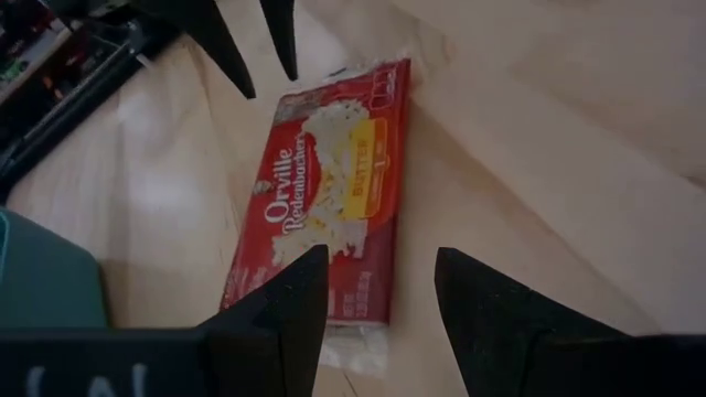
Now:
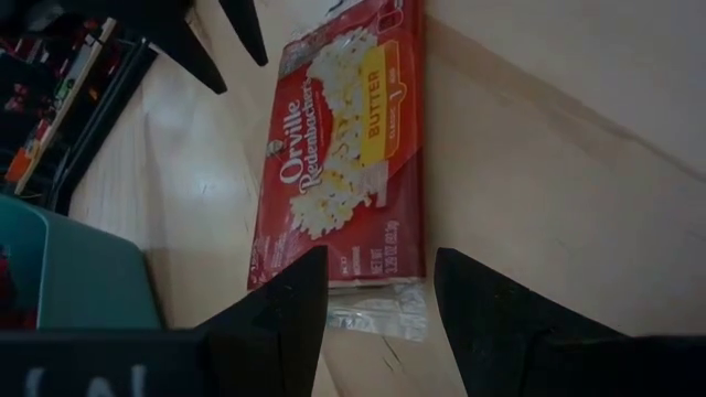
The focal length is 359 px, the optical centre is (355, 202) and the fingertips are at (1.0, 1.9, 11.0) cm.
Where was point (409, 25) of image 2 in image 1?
[397, 109]
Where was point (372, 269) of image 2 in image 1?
[344, 311]
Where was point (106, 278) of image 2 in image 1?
[62, 286]
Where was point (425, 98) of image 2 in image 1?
[403, 172]
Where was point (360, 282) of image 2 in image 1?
[332, 321]
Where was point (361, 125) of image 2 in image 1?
[346, 183]
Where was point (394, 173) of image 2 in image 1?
[372, 231]
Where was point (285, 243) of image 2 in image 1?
[263, 276]
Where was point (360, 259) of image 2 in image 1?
[334, 301]
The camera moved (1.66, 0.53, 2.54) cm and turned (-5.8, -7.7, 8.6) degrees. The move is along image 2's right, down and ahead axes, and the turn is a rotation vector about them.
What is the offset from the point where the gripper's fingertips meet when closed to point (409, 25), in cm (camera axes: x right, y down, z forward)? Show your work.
In image 1: (397, 109)
Lens distortion: small
Corrected for the turn = (397, 109) rotated by (5.8, 7.7, -8.6) degrees = (431, 57)
Parallax in y = 57 - 25 = 32 px
Pixels from centre = 57 - 202 = -145 px
Depth = (focal length * move down - pixels from centre * move ahead) / parallax = (359 * 0.53 - (-145) * 2.54) / 32 = (190.27 - (-368.3)) / 32 = 558.57 / 32 = 17.5 cm
Right of the camera = (x - centre x) * depth / focal length = (409 - 355) * 17.5 / 359 = 2.6 cm
Down from the camera = (y - centre y) * depth / focal length = (25 - 202) * 17.5 / 359 = -8.6 cm
From the fingertips = (right, down, depth) - fingertips = (2.6, -8.6, 17.5) - (1.0, 1.9, 11.0) = (1.6, -10.5, 6.5) cm
Between the fingers? no
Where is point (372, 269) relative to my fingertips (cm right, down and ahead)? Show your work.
In image 1: (344, 311)
Lens distortion: small
Corrected for the turn = (344, 311) rotated by (5.8, 7.7, -8.6) degrees = (405, 270)
Parallax in x = 405 - 372 = 33 px
Pixels from centre = 405 - 355 = 50 px
Depth = (focal length * move right - pixels from centre * move ahead) / parallax = (359 * 1.66 - 50 * 2.54) / 33 = (595.94 - 127) / 33 = 468.94 / 33 = 14.2 cm
Right of the camera = (x - centre x) * depth / focal length = (372 - 355) * 14.2 / 359 = 0.7 cm
Down from the camera = (y - centre y) * depth / focal length = (269 - 202) * 14.2 / 359 = 2.7 cm
From the fingertips = (right, down, depth) - fingertips = (0.7, 2.7, 14.2) - (1.0, 1.9, 11.0) = (-0.3, 0.8, 3.2) cm
Between the fingers? no
